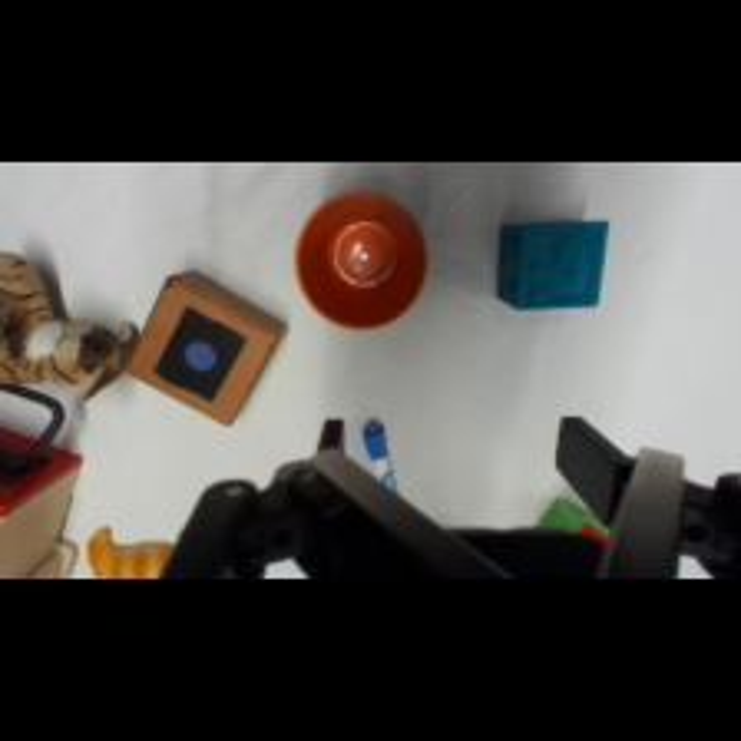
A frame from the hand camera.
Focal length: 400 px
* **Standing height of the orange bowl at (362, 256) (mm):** 73
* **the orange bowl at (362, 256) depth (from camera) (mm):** 309
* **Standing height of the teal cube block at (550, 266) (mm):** 53
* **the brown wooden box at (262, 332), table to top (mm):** 38
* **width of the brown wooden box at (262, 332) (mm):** 89
